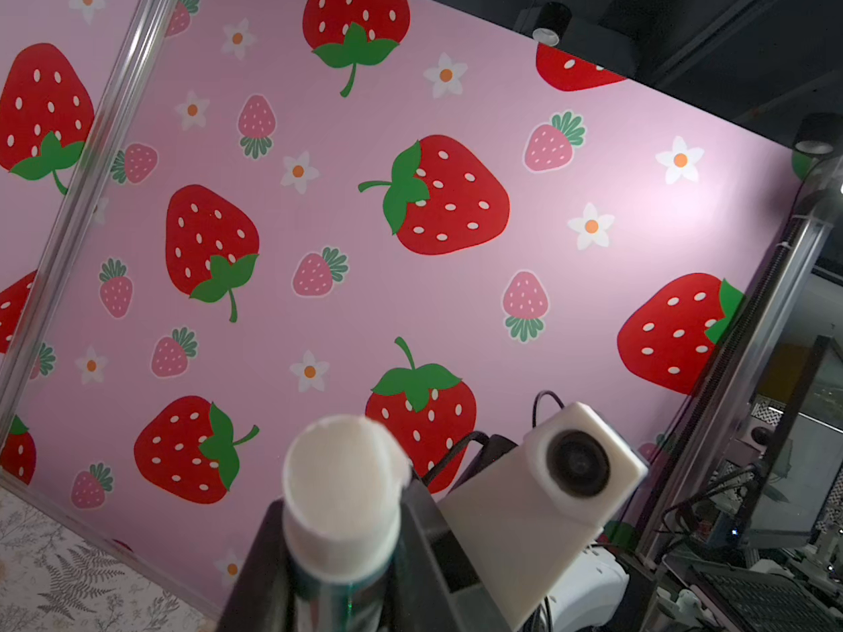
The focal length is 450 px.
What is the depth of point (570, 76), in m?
0.654
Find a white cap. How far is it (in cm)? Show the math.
Pixel: (347, 469)
Endpoints: (284, 499), (399, 499)
Span in pixels = 399 - 284 = 115 px
Actual span ~ 1.6 cm
Depth = focal length * actual span / span in pixels = 450 * 1.6 / 115 = 6.3 cm
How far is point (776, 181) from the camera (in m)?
0.615
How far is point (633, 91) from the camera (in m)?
0.641
